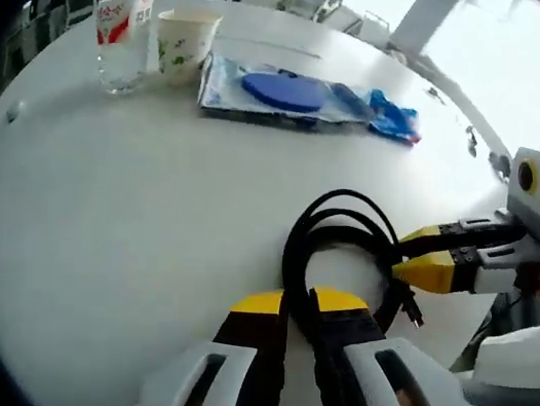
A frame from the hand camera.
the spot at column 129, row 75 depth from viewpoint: 0.198 metres
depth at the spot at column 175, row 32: 0.146 metres
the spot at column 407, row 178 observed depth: 0.243 metres
